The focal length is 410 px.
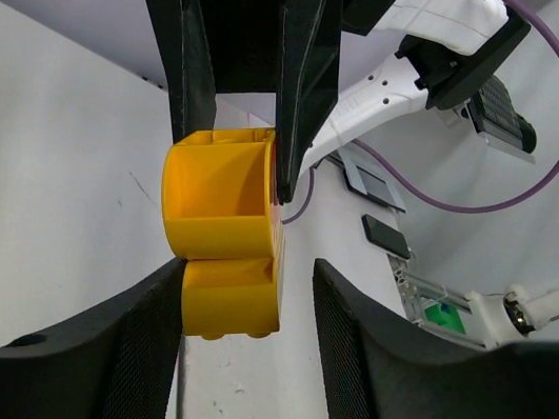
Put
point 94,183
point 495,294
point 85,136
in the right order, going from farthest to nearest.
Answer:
1. point 495,294
2. point 85,136
3. point 94,183

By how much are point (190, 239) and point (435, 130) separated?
3.506 ft

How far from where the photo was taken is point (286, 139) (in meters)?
0.147

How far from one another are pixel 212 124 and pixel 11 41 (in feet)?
1.687

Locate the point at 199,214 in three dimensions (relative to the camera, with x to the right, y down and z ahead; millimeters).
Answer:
(-24, 1, 123)

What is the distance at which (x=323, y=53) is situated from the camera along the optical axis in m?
0.181

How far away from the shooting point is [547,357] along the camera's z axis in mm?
34

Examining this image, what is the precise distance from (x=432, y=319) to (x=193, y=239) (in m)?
0.871

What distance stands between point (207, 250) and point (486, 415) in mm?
95

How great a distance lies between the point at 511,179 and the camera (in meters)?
1.245

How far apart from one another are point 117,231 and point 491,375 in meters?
0.494

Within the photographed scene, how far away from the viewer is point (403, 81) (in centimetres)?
47.7

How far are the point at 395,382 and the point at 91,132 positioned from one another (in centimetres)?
56.8

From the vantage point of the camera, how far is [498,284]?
1.703 metres

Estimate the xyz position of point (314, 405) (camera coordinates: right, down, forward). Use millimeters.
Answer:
(47, 266, 552)

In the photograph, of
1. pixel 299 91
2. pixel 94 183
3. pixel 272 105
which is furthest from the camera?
pixel 272 105

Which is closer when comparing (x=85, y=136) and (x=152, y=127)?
(x=85, y=136)

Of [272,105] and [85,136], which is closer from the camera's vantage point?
[85,136]

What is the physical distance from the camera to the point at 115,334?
0.270 feet

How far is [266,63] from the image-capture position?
0.652 feet

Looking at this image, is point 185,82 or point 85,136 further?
point 85,136

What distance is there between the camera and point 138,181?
0.553 metres

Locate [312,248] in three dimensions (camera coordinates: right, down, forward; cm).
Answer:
(5.8, 7.1, 74.7)
